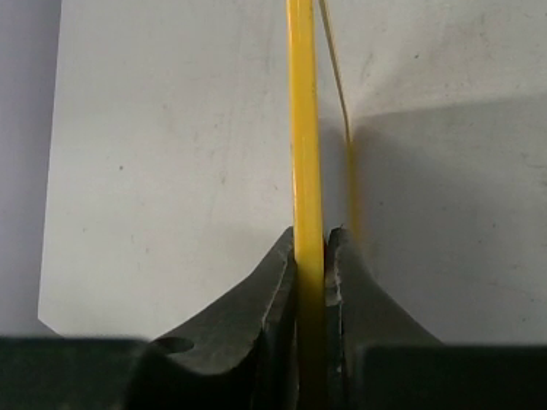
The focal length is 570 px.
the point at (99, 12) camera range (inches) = 26.7
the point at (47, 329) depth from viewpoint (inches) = 33.2
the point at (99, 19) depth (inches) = 26.7
